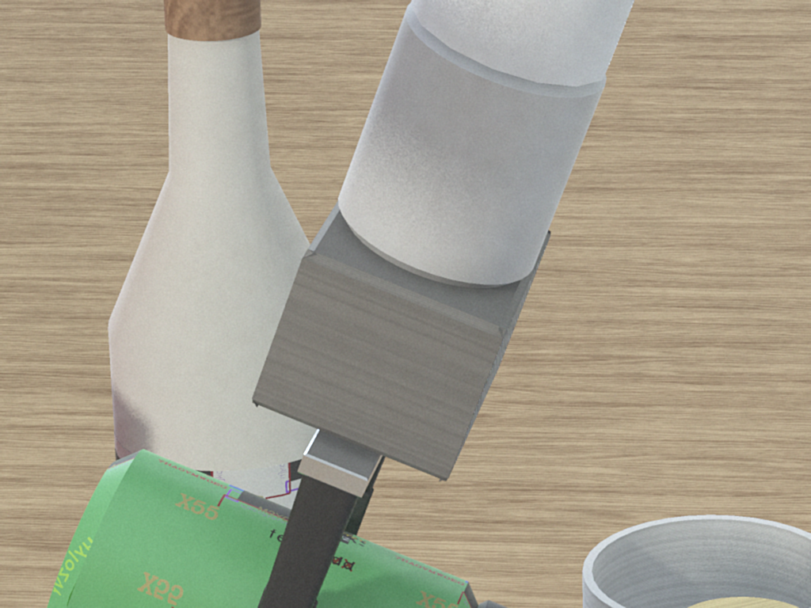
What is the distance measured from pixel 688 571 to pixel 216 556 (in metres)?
0.288

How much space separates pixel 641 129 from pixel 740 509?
1199mm

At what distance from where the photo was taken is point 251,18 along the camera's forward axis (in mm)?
1108

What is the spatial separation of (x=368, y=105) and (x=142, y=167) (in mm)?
372

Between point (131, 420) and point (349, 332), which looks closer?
point (349, 332)

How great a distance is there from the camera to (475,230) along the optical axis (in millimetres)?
906

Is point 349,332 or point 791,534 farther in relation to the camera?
point 791,534

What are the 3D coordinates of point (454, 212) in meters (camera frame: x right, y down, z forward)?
(0.012, -0.023, 0.904)

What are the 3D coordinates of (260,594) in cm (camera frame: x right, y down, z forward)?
(-3.9, 7.8, 96.1)

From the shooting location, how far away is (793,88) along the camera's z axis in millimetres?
4873

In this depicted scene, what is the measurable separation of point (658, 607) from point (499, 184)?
1.129 ft

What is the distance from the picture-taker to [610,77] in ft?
16.193

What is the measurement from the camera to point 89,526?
3.169 feet

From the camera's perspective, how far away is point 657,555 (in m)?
1.205

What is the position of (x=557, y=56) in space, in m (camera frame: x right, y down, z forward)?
(0.038, -0.061, 0.887)

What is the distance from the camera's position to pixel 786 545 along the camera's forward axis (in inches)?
47.13

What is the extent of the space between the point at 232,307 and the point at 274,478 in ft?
0.190

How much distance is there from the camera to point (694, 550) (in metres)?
1.208

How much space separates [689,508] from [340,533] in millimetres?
2711

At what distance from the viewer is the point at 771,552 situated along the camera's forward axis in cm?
120.2

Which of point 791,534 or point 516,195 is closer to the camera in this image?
point 516,195
